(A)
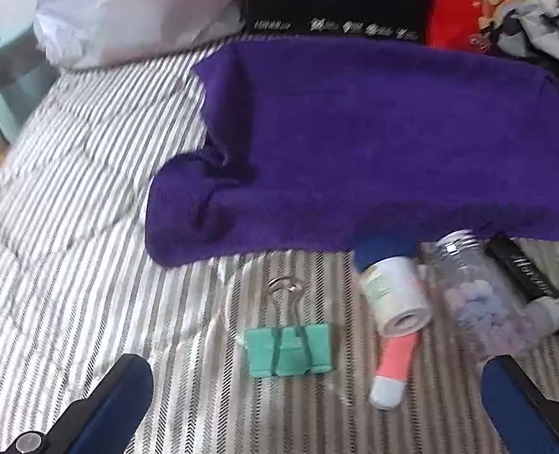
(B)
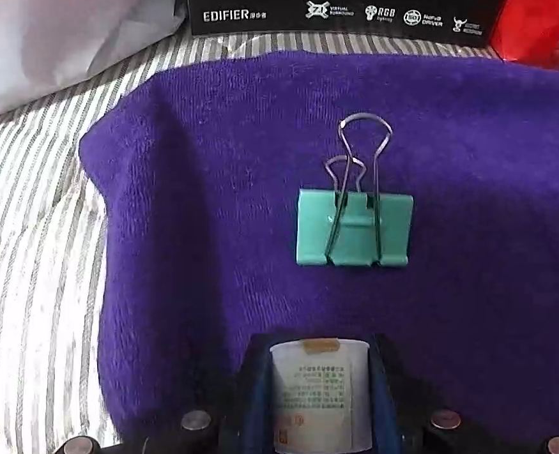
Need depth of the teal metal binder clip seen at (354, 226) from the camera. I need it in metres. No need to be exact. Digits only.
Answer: 0.14
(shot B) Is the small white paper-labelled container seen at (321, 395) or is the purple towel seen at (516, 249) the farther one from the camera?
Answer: purple towel
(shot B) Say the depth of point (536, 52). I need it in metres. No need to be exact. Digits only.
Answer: 0.22
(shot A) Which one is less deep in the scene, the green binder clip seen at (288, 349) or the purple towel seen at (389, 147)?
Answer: green binder clip
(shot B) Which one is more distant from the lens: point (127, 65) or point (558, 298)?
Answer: point (127, 65)
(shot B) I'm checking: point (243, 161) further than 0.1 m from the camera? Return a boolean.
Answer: True
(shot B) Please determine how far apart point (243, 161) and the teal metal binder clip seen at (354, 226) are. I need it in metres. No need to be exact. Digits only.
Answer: 0.05
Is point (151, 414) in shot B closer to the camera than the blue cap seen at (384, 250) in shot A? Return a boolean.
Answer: True
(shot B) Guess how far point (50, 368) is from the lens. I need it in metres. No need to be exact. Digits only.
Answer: 0.13
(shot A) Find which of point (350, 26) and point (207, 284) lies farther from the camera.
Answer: point (350, 26)
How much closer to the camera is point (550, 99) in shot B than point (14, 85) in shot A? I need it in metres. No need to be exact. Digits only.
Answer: 0.22
